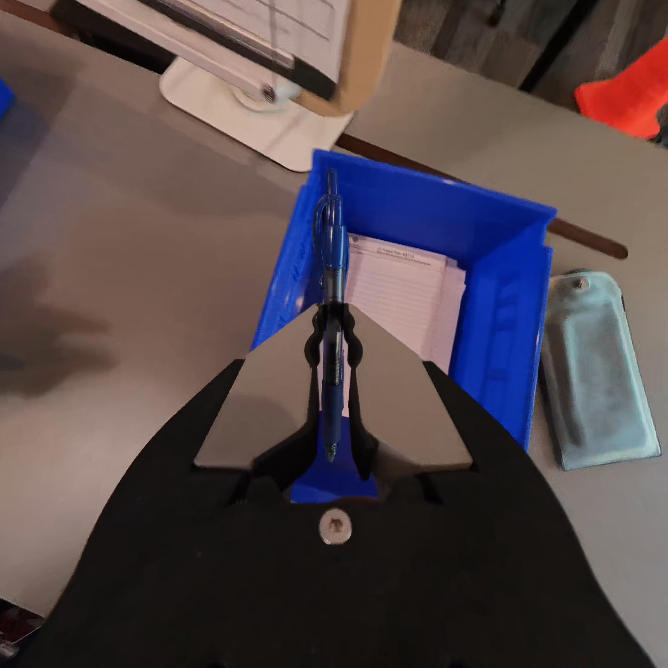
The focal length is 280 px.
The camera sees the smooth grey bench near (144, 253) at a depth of 32.1 centimeters.
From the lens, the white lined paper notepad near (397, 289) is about 32.2 centimeters away.
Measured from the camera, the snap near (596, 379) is 30.9 centimeters away.
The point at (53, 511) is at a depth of 27.9 centimeters.
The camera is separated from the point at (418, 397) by 8.2 centimeters.
